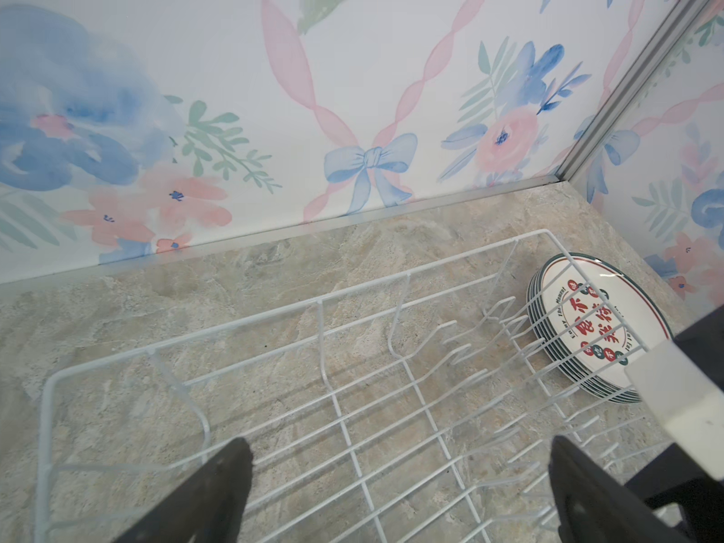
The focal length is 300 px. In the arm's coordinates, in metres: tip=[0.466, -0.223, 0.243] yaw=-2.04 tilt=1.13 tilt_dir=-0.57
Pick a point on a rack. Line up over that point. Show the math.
Rack: pixel (390, 389)
Where the gripper would land: (343, 504)
Offset right in the picture ≈ 0.041 m
Offset up in the picture ≈ 0.096 m
Picture right, in the arm's axes = (cos(yaw), sin(yaw)) = (cos(-2.04), sin(-2.04)) = (-0.452, -0.892)
Picture up, in the arm's axes = (-sin(yaw), cos(yaw)) = (0.892, -0.452)
Move = offset right · picture right + offset up · picture up = 0.041 · (-0.452, -0.892) + 0.096 · (0.892, -0.452) = (0.067, -0.080) m
Goal = tip + move = (0.466, -0.223) + (0.067, -0.080) = (0.533, -0.303) m
Length of the move = √(0.067² + (-0.080)²) = 0.104 m
Lined up before the move (within 0.02 m)? 0.104 ≥ 0.02, so no
